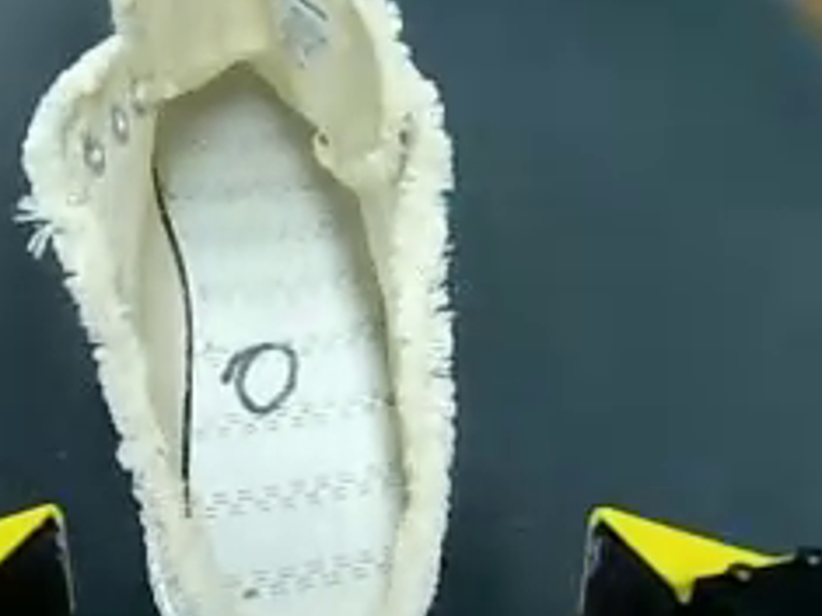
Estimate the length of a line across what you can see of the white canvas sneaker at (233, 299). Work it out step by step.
Physical size ≈ 8.2 cm
Edge pixels: (94, 348), (444, 225)
Size in the image = √((444 − 94)² + (348 − 225)²) = 371 px
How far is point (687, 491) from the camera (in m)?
0.214
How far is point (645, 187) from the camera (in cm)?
30.4
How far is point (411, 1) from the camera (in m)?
0.383
